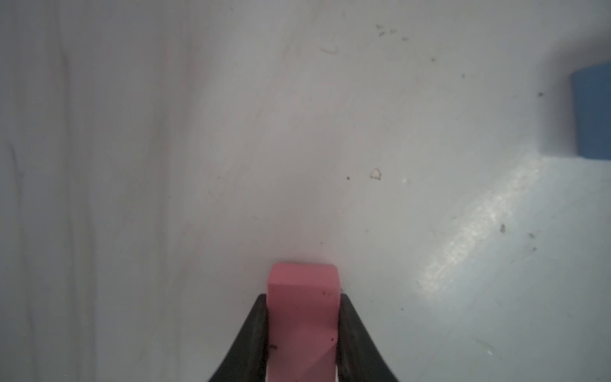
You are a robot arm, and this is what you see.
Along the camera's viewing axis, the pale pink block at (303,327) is 3 in out.
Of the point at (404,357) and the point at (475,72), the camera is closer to the point at (475,72).
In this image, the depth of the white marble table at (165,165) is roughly 4 in.
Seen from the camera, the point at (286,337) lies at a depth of 3 in.
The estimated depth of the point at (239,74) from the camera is 3 in.
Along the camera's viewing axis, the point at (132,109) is 4 in out.
